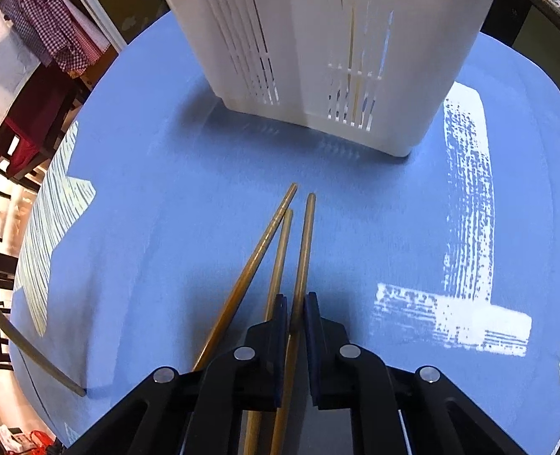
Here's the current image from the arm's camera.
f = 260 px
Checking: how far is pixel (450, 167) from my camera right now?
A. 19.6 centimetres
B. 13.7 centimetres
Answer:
B
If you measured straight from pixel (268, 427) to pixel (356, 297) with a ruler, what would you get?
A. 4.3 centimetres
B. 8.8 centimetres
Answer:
B
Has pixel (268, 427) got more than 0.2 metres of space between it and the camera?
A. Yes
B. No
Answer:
B
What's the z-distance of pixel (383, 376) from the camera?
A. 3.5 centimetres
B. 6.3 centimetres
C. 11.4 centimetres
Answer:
B
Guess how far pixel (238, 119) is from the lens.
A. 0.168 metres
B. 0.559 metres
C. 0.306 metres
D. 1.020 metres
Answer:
A
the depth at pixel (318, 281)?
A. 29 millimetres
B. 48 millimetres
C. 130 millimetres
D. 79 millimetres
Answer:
C
